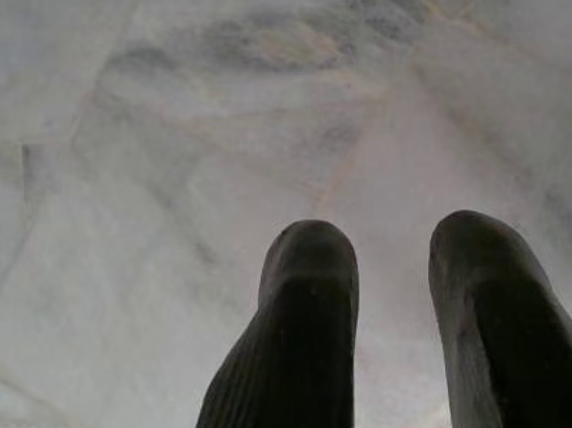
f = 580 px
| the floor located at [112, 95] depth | 74.2 cm |
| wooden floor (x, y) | Wooden floor not found |
